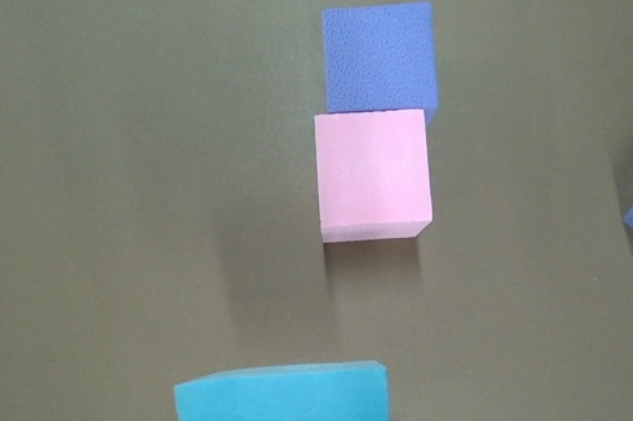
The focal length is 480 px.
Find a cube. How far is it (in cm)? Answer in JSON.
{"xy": [374, 186], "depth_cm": 25.6}
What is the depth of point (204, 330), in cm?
31.6
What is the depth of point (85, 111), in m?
0.33
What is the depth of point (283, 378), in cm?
13.5
